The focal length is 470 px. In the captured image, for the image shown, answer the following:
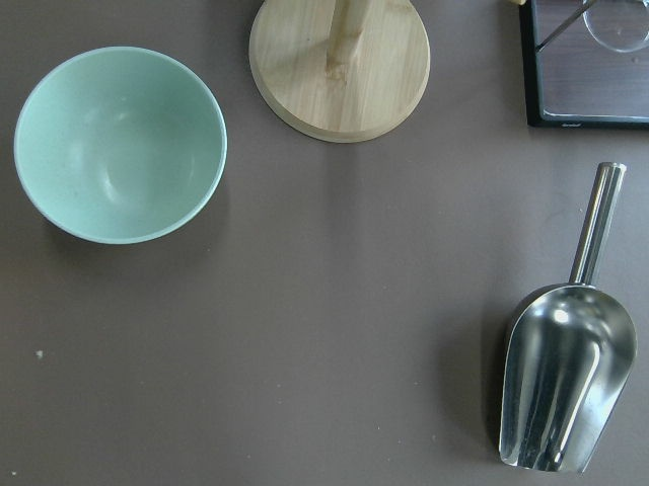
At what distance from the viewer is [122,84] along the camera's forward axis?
33.1 cm

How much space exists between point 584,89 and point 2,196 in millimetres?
476

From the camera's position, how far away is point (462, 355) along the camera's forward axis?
1.224 feet

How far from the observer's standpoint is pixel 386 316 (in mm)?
370

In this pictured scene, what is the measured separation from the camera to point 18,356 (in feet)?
1.103

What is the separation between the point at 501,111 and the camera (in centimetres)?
40.3

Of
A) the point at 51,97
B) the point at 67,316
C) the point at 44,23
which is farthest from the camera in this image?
the point at 44,23

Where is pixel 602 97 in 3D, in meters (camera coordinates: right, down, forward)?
(0.237, -0.123, 0.401)

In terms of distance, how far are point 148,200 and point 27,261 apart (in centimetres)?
9.9

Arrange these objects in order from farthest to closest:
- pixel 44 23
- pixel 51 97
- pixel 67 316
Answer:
pixel 44 23 → pixel 67 316 → pixel 51 97

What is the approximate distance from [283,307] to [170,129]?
15.9cm

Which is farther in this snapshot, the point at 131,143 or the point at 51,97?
the point at 131,143

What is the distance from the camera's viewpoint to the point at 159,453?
339mm

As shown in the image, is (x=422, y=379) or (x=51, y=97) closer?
(x=51, y=97)

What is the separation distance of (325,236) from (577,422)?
0.235 metres

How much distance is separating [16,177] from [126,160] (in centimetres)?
8.5

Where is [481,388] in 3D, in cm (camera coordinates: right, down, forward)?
(12.3, 11.7, 37.1)

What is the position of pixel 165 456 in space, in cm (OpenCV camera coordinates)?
(-11.6, 15.6, 33.9)

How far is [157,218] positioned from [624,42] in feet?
1.372

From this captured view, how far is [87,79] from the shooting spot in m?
0.321

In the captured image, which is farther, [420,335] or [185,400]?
[420,335]

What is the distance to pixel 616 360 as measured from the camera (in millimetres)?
346

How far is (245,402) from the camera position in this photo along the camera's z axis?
350 mm
